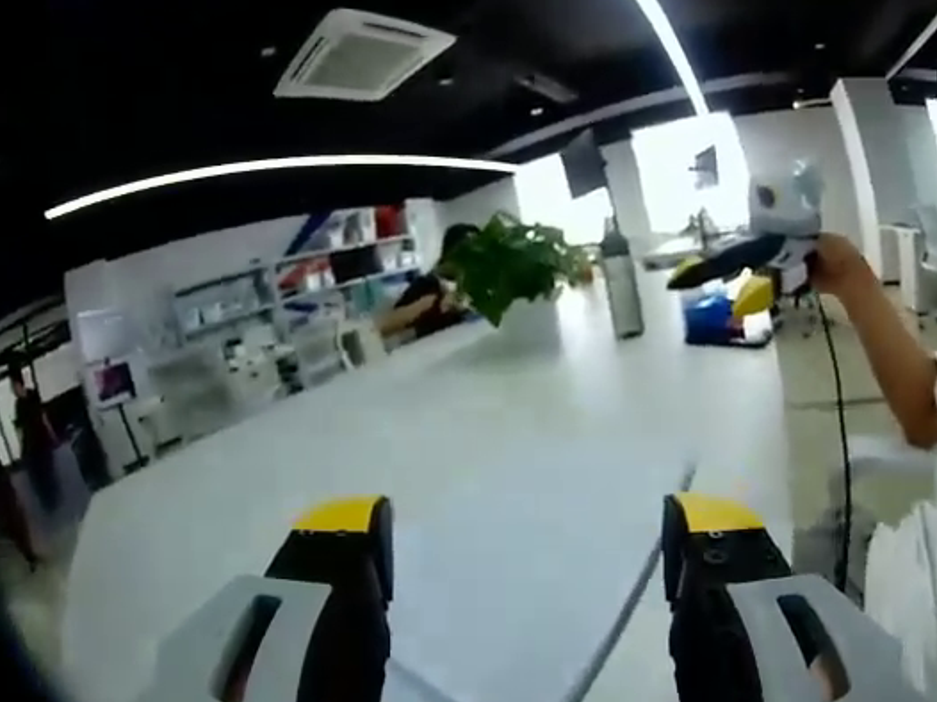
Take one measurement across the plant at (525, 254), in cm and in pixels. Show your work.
Actual span ≈ 27.8 cm
Edges: (458, 289), (564, 235)
Apparent span = √((564 - 458)² + (289 - 235)²) = 119 px
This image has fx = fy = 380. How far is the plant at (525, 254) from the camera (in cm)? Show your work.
Distance from the camera = focal length · actual span / apparent span = 380 · 27.8 / 119 = 88.8 cm
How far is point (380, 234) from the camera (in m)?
5.71
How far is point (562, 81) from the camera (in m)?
3.68
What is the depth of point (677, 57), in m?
3.10
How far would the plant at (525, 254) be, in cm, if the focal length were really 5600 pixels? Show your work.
Distance from the camera = focal length · actual span / apparent span = 5600 · 27.8 / 119 = 1308.2 cm
